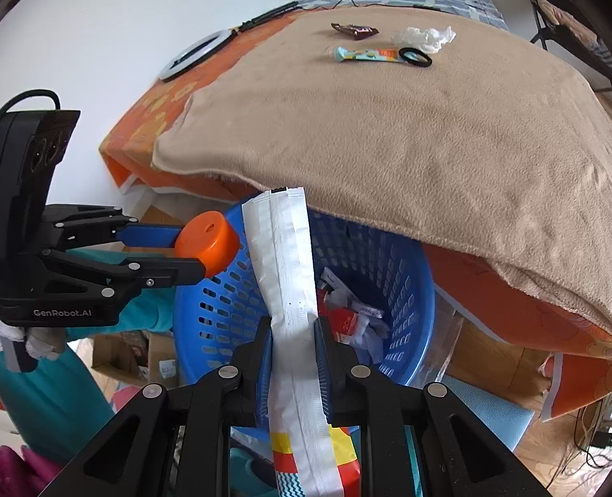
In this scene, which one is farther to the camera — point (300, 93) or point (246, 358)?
point (300, 93)

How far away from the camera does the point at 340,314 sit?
1.187 feet

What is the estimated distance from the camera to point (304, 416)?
9.5cm

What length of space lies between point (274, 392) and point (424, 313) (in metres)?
0.13

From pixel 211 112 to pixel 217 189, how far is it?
0.14 m

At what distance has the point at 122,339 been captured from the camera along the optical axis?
0.49m

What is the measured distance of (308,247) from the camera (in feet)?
0.45

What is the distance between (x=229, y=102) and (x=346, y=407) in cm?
33.5

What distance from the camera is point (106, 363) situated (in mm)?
462

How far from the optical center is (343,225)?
29.6cm

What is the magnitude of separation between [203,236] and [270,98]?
0.19 metres

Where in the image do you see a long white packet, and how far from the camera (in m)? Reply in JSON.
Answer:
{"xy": [284, 265], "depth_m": 0.131}

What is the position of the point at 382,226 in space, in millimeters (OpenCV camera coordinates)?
(50, -15, 159)

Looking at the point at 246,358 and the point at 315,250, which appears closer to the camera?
the point at 246,358

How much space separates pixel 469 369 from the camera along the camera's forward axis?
32.9 cm

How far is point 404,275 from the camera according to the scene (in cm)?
23.3

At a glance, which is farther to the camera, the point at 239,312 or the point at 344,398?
the point at 239,312

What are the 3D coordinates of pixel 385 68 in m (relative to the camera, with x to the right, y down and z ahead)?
(0.092, -0.205, 0.222)
